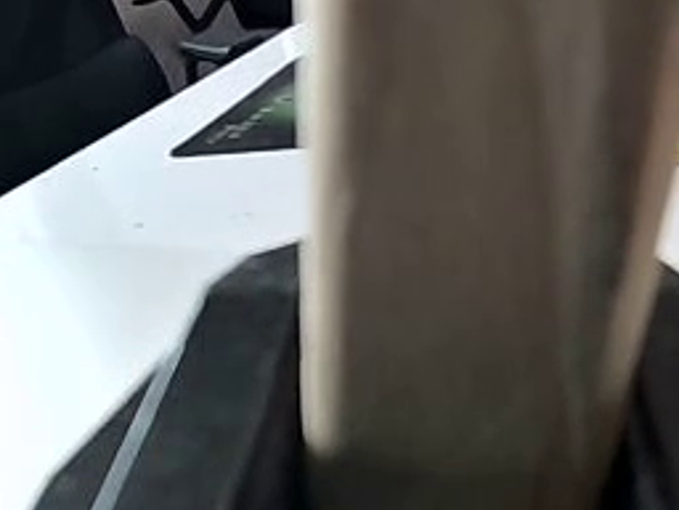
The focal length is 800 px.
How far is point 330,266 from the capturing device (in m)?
0.057

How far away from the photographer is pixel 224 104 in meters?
0.795

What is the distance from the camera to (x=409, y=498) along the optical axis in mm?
63

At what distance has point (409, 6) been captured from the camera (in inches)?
2.02

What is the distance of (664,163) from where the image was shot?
0.177 feet

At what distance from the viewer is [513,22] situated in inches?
2.01

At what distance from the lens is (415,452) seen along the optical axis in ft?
0.200

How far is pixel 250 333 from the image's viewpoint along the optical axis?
0.225ft
